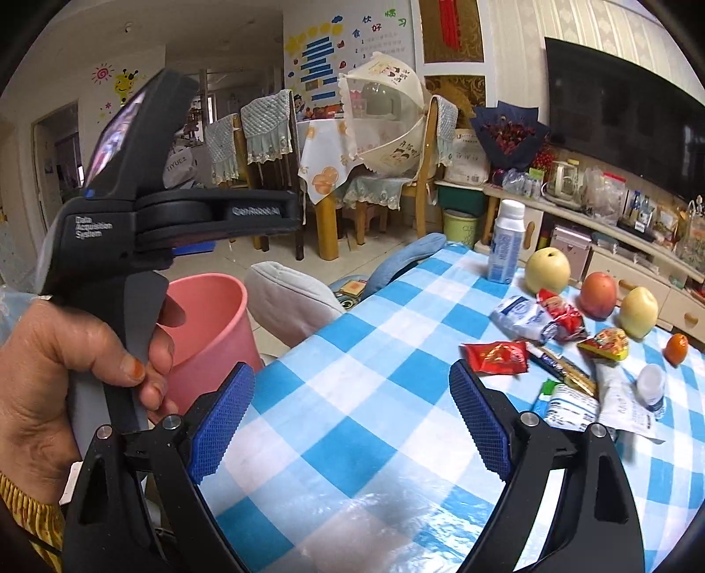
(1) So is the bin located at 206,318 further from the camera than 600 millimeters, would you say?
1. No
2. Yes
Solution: 1
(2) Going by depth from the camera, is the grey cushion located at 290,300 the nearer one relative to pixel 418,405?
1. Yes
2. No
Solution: 2
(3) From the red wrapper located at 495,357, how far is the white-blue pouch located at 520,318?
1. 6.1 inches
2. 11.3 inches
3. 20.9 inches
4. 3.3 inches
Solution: 4
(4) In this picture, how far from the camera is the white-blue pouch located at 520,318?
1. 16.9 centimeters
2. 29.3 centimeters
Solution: 2
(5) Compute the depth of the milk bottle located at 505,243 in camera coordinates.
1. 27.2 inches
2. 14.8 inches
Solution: 2
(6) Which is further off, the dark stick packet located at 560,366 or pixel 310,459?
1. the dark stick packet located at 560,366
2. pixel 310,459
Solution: 1
